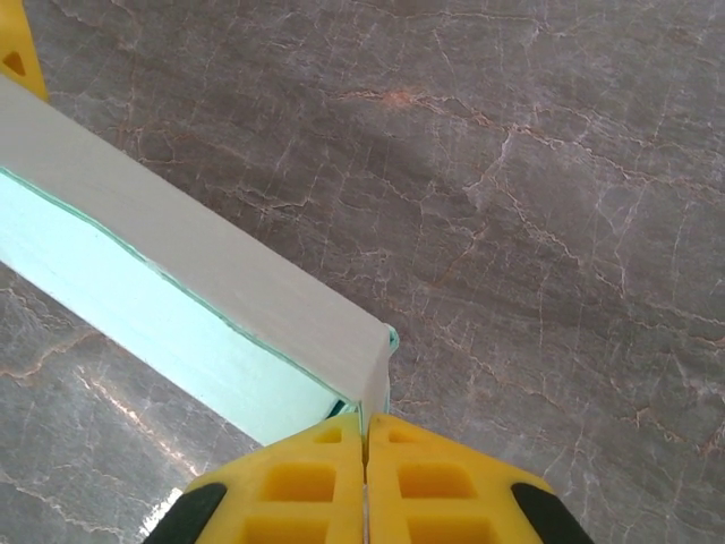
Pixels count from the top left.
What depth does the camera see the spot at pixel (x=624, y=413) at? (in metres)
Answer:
approx. 0.200 m
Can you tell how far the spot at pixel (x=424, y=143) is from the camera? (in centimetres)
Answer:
approx. 22.9 cm
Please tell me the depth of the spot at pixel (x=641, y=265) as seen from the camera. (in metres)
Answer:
approx. 0.211 m
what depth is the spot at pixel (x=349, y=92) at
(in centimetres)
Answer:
approx. 23.7 cm
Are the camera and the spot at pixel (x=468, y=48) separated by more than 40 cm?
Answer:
nope
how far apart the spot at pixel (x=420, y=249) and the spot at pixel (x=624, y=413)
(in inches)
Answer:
approx. 4.7 in
